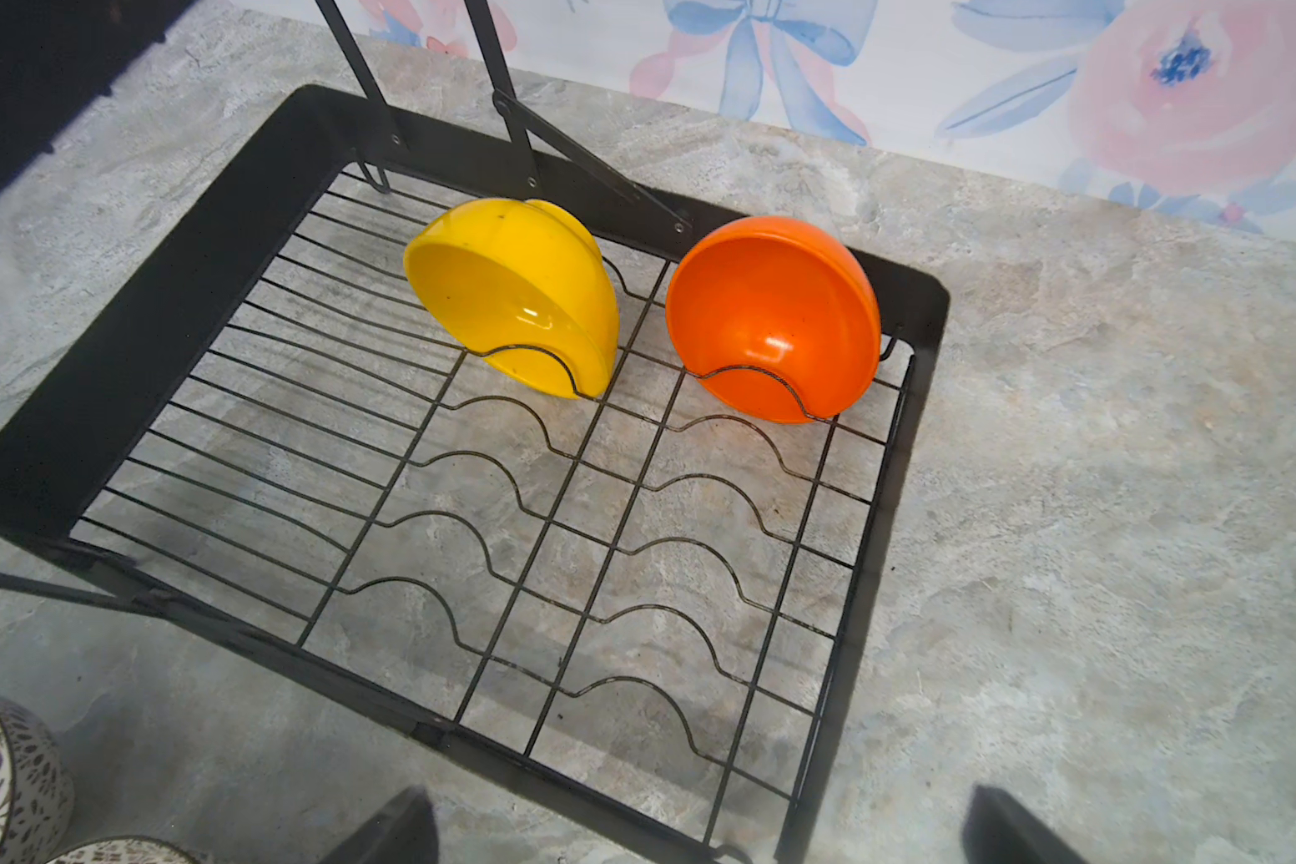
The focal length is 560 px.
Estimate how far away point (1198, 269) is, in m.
0.379
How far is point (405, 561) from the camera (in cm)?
31.3
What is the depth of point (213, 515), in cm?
32.3
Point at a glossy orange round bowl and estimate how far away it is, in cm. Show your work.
Location: (770, 295)
Endpoints: (667, 320), (879, 320)
Size in the image = 879 - 667 = 212 px
Real size: about 10.9 cm
Distance = focal length * real size / size in the image = 560 * 10.9 / 212 = 28.8 cm
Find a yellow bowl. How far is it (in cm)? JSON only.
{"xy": [497, 263], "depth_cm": 26.9}
